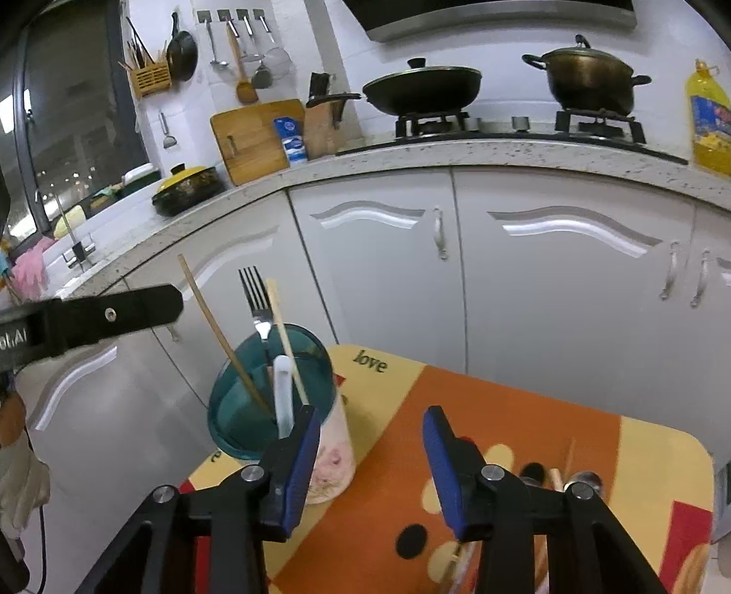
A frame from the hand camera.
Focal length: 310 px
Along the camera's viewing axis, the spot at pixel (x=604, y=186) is 34.7 cm out.
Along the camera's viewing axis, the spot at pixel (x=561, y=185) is 39.6 cm out.
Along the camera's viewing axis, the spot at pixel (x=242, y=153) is 91.5 cm out.
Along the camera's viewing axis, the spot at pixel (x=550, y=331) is 53.8 cm out.
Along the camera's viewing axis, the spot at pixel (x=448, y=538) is 19.6 cm out.
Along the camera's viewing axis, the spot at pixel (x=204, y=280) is 62.9 cm out.
